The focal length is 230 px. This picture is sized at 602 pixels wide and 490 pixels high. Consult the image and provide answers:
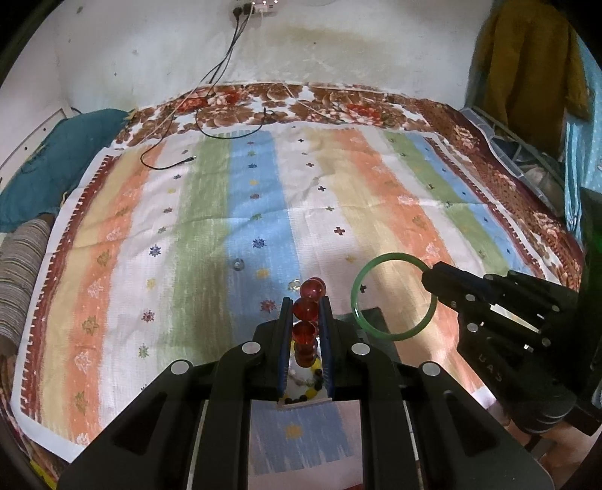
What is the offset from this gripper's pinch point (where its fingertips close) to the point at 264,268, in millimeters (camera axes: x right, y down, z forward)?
(-62, -3, 226)

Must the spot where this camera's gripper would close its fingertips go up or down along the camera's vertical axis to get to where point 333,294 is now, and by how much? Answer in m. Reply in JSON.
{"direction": "down", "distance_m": 0.033}

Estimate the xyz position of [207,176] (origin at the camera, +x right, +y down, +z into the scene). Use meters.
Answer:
(-0.226, -0.166, 0.484)

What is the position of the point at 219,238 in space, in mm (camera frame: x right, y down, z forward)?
(-147, -18, 382)

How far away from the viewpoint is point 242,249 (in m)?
0.375

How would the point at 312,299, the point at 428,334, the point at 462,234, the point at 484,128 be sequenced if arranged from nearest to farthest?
the point at 312,299
the point at 428,334
the point at 462,234
the point at 484,128

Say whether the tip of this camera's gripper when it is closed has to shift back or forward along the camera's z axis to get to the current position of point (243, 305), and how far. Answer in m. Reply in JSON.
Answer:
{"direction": "forward", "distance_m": 0.182}

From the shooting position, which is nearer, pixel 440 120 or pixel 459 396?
pixel 459 396

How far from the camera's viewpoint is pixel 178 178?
47.5cm

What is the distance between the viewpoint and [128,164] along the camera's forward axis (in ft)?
1.670

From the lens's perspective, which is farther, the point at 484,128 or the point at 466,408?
the point at 484,128

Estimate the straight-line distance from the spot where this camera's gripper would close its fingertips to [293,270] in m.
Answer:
0.228

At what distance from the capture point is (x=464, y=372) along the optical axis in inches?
10.03

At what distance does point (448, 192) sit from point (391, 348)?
1.702 feet

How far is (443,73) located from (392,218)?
3.438 ft

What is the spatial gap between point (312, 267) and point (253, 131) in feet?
1.657

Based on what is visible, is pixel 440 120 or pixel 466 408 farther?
pixel 440 120

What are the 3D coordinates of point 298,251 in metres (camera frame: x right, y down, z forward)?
(-0.010, 0.005, 0.381)

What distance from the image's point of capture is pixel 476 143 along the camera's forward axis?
0.807 m

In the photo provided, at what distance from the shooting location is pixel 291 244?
1.273 ft

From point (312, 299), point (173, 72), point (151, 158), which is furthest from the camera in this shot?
point (173, 72)

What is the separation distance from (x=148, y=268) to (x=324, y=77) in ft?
3.179

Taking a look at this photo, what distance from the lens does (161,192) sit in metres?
0.443

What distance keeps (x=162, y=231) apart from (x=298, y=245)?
25.9cm

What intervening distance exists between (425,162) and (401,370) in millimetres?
750

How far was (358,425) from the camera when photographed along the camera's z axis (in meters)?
0.214

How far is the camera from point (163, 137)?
1.971 feet
